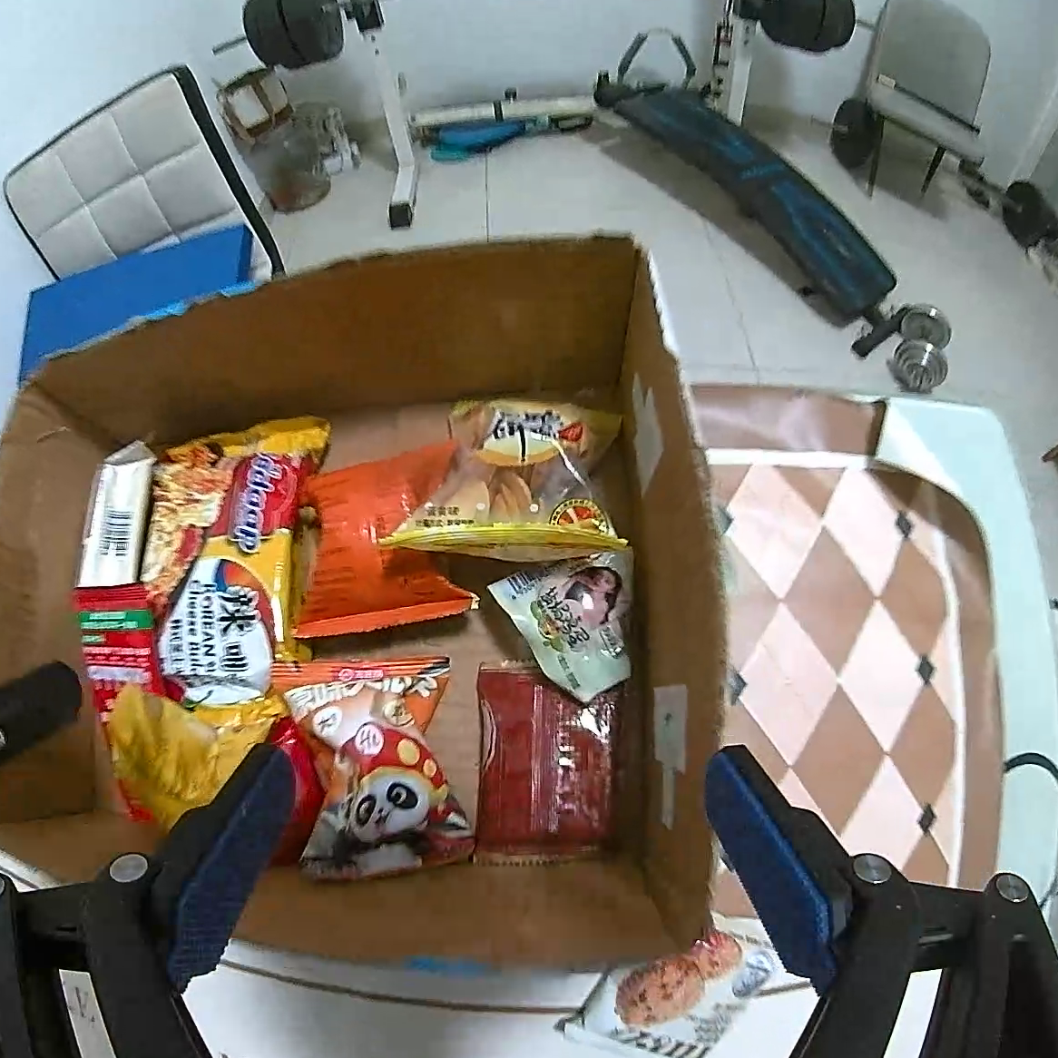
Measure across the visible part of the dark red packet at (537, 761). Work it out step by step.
True span ≈ 6.6 cm
Opposite edges: (480, 761), (617, 762)
Span in pixels = √((617 − 480)² + (762 − 761)²) = 137 px
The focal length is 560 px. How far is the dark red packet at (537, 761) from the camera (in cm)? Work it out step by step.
Depth = focal length × true span ÷ span in pixels = 560 × 6.6 ÷ 137 = 27.0 cm
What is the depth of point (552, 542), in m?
0.231
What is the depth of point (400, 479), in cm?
26.5
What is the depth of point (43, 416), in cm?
22.6
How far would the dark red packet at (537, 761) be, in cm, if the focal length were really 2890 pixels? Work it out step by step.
Depth = focal length × true span ÷ span in pixels = 2890 × 6.6 ÷ 137 = 139.2 cm
